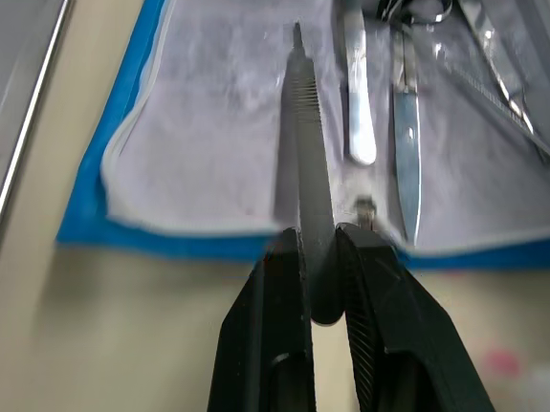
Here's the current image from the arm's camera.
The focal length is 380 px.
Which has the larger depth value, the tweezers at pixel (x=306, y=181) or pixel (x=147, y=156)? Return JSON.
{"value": "pixel (x=147, y=156)"}

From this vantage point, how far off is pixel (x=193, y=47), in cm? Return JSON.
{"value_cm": 15.7}

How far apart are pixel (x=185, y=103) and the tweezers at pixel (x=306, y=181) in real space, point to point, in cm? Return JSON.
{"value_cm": 6.4}

